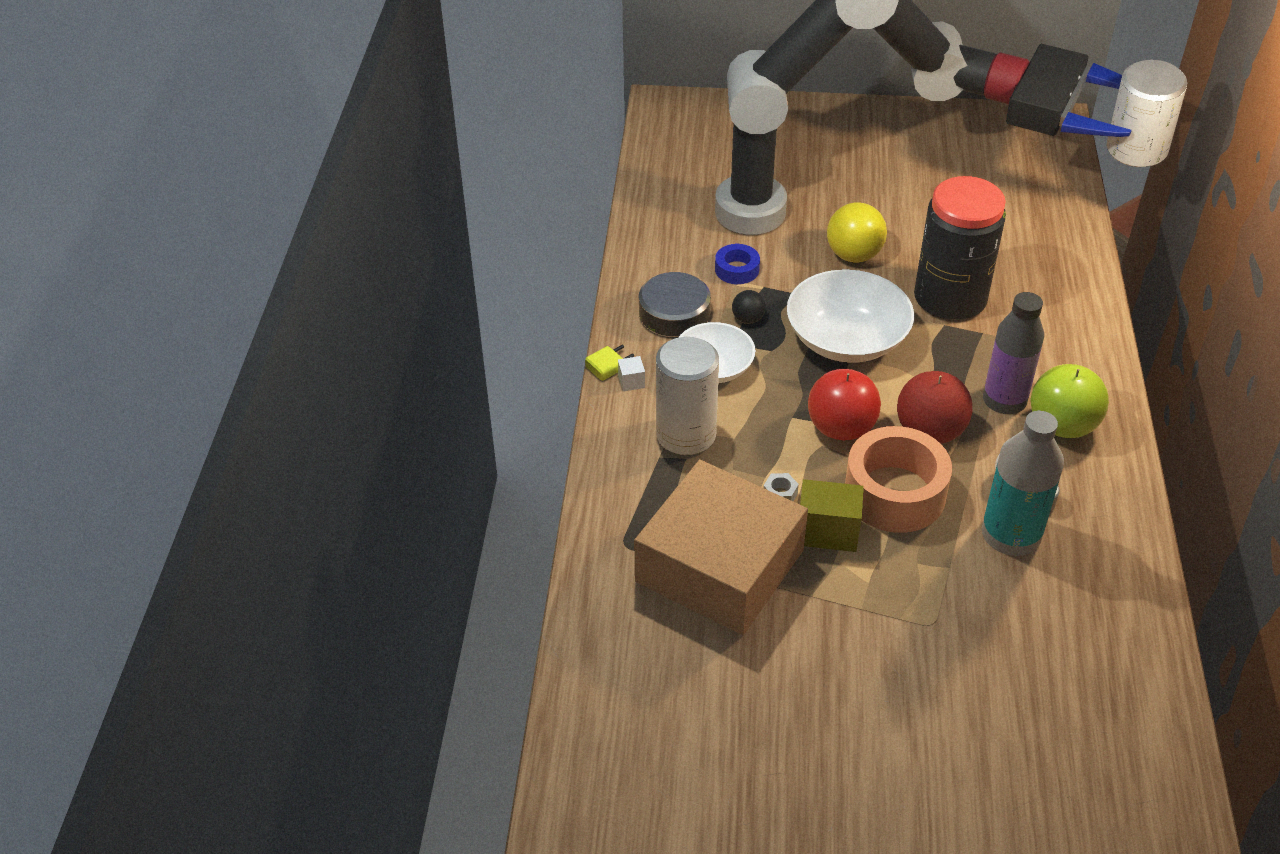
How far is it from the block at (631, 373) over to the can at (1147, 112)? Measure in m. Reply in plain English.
In the real scene, the block at (631, 373) and the can at (1147, 112) are separated by 0.68 metres, point to point.
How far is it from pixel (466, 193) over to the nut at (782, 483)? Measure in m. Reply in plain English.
In the real scene, pixel (466, 193) and the nut at (782, 483) are separated by 1.97 metres, point to point.
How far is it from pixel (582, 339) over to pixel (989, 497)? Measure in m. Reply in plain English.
In the real scene, pixel (582, 339) and pixel (989, 497) are separated by 1.62 metres, point to point.
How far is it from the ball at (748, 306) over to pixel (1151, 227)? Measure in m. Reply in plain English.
In the real scene, the ball at (748, 306) and pixel (1151, 227) are separated by 0.74 metres, point to point.
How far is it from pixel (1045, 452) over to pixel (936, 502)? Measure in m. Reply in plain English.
In the real scene, pixel (1045, 452) and pixel (936, 502) are separated by 0.14 metres, point to point.
